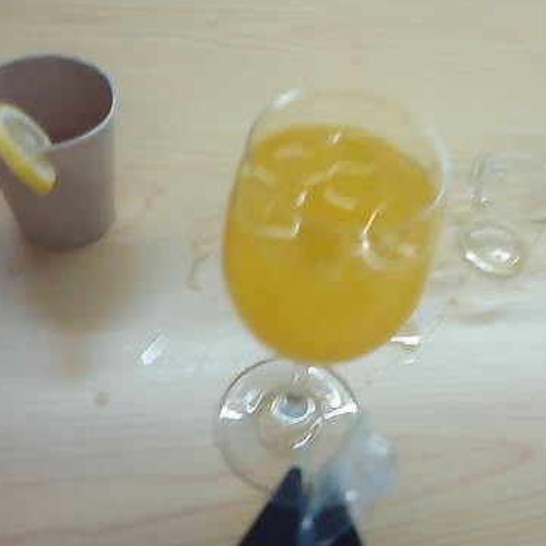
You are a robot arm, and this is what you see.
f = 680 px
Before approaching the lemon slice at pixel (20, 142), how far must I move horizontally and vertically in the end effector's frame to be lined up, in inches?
6.1 in to the left and 1.6 in down.
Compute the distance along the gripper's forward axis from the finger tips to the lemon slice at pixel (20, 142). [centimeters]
22.6 cm.
